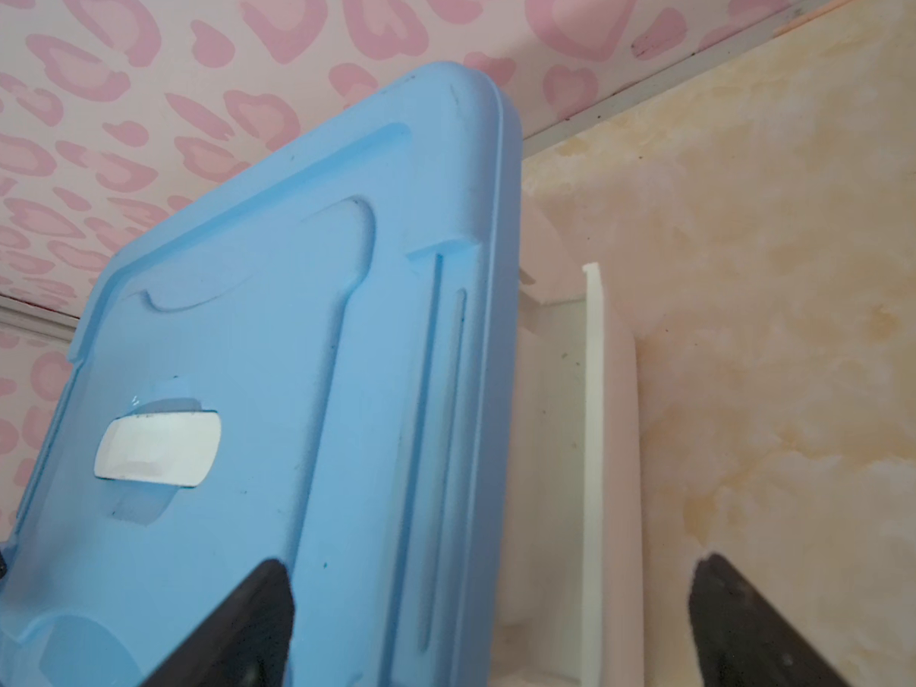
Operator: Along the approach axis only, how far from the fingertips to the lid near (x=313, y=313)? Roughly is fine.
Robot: Approx. 9 centimeters.
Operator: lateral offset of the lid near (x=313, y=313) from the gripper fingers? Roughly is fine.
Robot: 5 centimeters left, roughly.
